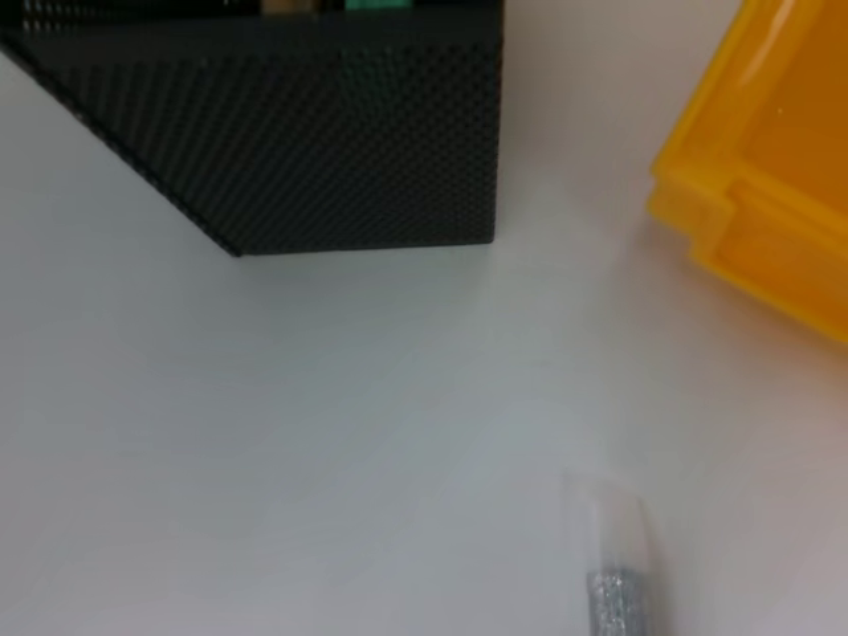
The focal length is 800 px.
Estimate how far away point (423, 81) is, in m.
0.125
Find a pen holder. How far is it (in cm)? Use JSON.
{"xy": [327, 131], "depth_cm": 14.2}
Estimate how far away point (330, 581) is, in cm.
19.6
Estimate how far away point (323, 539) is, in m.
0.198
